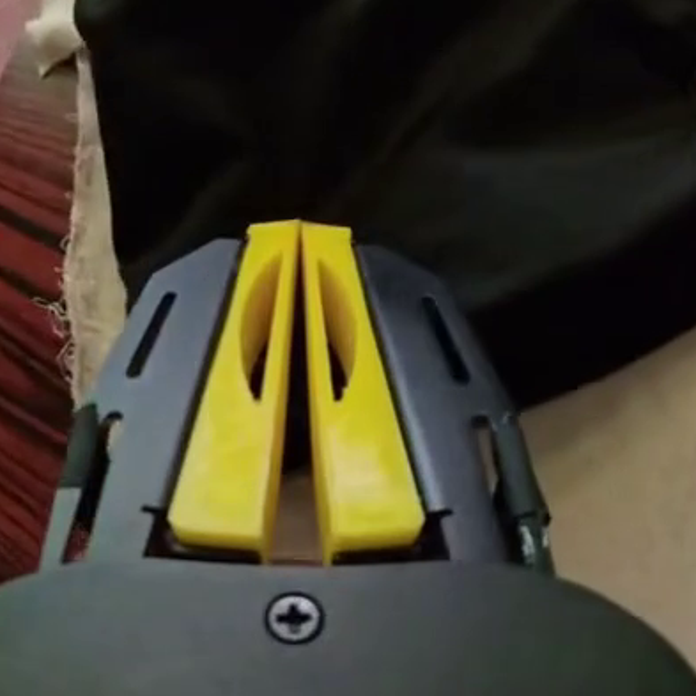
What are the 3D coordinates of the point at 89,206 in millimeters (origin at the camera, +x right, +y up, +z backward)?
(-140, 72, -237)

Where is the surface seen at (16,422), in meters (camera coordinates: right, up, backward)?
(-0.169, -0.047, -0.225)

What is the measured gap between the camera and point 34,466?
22.1cm

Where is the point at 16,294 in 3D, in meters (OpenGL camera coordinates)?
(-0.181, 0.021, -0.236)

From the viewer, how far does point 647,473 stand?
0.195 m

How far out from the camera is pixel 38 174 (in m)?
0.246

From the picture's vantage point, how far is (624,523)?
7.60 inches

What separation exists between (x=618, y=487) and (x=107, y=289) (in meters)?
0.252

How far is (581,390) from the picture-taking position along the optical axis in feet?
0.666

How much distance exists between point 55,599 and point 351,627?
3.5 cm

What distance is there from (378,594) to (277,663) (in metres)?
0.014

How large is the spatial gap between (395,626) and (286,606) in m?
0.013

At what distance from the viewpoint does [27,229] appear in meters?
0.241

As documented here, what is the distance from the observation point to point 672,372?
19.9 centimetres

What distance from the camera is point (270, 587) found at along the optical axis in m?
0.056

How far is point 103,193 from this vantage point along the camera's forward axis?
0.237 metres
